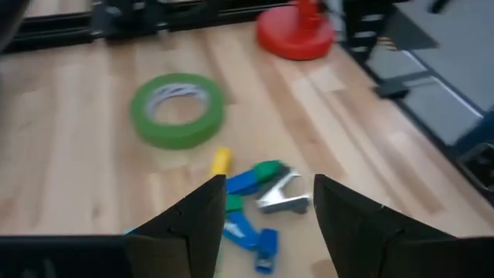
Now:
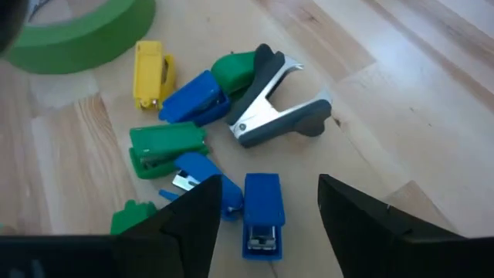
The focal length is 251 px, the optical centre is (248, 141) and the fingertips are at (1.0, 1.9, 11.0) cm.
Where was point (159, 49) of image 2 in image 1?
[228, 153]
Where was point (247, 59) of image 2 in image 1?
[274, 166]
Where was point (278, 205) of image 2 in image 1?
[276, 247]
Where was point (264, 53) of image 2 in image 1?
[282, 166]
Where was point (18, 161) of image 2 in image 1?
[143, 196]
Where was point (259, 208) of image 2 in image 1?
[265, 245]
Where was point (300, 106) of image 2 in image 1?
[295, 198]
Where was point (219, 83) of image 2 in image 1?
[257, 178]
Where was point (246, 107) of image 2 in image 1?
[268, 192]
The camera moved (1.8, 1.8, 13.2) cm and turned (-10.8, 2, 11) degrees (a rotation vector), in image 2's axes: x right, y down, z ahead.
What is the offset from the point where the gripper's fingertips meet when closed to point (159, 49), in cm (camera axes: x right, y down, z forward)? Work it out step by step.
Same point in image 1: (228, 153)
Lens distortion: small
Without the rotation = (228, 153) rotated by (10.8, -2, -11) degrees = (217, 110)
Disparity in y = 110 − 49 = 61 px
Pixels from centre = 110 − 141 = -31 px
Depth = (focal length × move down − pixels from centre × move ahead) / disparity = (251 × 1.8 − (-31) × 13.2) / 61 = (451.8 − (-409.2)) / 61 = 861 / 61 = 14.1 cm
Right of the camera = (x − centre x) × depth / focal length = (159 − 248) × 14.1 / 251 = -5.0 cm
Down from the camera = (y − centre y) × depth / focal length = (49 − 141) × 14.1 / 251 = -5.2 cm
From the fingertips = (right, down, depth) − fingertips = (-5.0, -5.2, 14.1) − (1.0, 1.9, 11.0) = (-6.0, -7.1, 3.1) cm
Between the fingers? no
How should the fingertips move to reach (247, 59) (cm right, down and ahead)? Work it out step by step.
Same point in image 1: (274, 166)
Lens distortion: small
Without the rotation = (274, 166) rotated by (10.8, -2, -11) degrees = (265, 114)
Disparity in y = 114 − 59 = 55 px
Pixels from centre = 114 − 141 = -27 px
Depth = (focal length × move down − pixels from centre × move ahead) / disparity = (251 × 1.8 − (-27) × 13.2) / 55 = (451.8 − (-356.4)) / 55 = 808.2 / 55 = 14.7 cm
Right of the camera = (x − centre x) × depth / focal length = (247 − 248) × 14.7 / 251 = -0.1 cm
Down from the camera = (y − centre y) × depth / focal length = (59 − 141) × 14.7 / 251 = -4.8 cm
From the fingertips = (right, down, depth) − fingertips = (-0.1, -4.8, 14.7) − (1.0, 1.9, 11.0) = (-1.1, -6.7, 3.7) cm
Between the fingers? no
